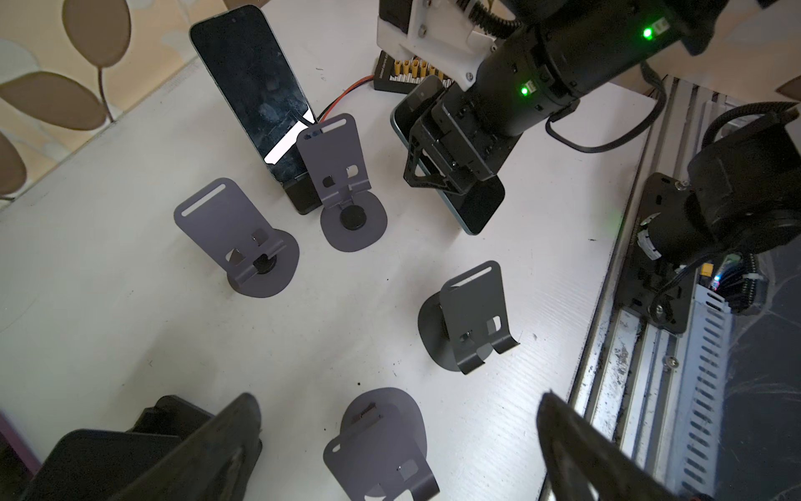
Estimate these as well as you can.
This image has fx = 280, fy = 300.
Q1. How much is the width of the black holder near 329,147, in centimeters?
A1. Maybe 5.8 centimeters.

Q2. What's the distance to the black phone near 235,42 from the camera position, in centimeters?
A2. 26.2 centimeters.

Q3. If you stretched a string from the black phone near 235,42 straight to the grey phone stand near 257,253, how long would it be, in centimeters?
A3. Estimated: 18.7 centimeters.

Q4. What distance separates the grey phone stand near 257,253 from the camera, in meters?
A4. 0.285 meters or so.

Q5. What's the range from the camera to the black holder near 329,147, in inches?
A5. That's 10.6 inches.

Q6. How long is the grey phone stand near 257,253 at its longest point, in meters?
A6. Around 0.129 meters, longest side.

